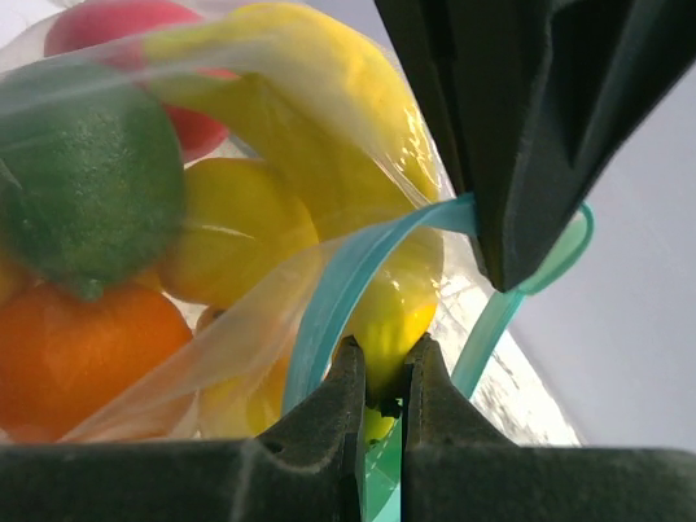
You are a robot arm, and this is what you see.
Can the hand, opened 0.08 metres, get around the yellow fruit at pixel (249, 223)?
yes
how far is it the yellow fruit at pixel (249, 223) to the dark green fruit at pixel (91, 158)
approx. 0.05 metres
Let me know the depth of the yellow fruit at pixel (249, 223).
approx. 0.16 metres
